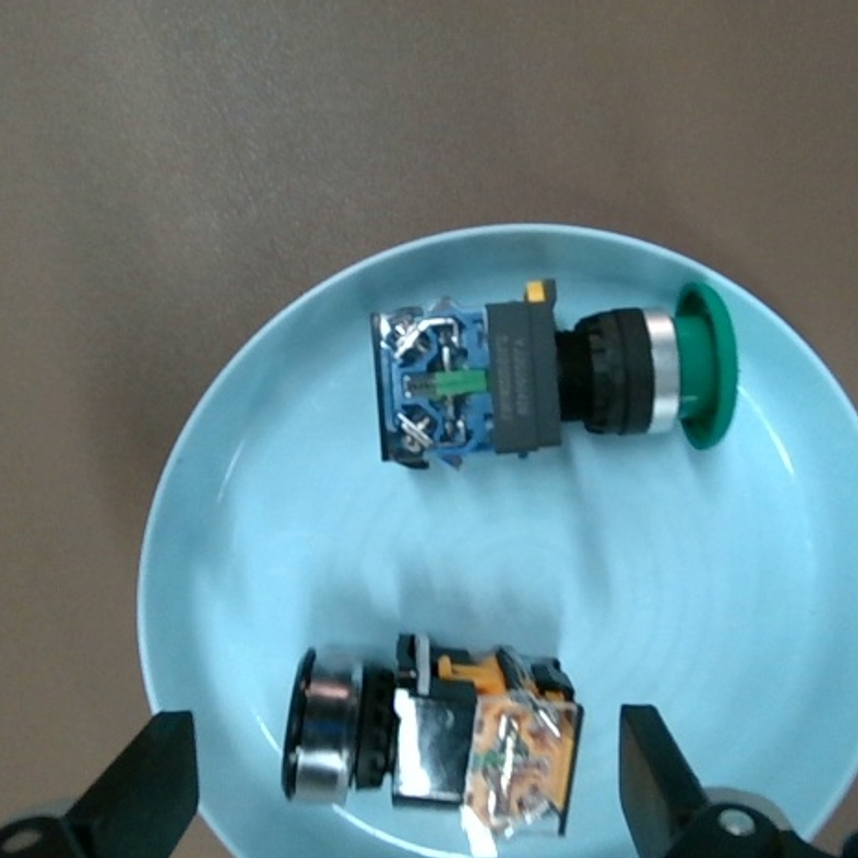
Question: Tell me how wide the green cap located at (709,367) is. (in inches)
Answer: ~0.5 inches.

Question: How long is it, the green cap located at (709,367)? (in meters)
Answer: ~0.036 meters.

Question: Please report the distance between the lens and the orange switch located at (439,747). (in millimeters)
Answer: ~164 millimeters.

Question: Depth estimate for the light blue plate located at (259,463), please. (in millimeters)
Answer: ~179 millimeters.

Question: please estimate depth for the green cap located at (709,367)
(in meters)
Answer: ~0.157 meters.

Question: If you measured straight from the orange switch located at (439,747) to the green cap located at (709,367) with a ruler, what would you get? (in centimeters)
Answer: ~10.6 centimeters.

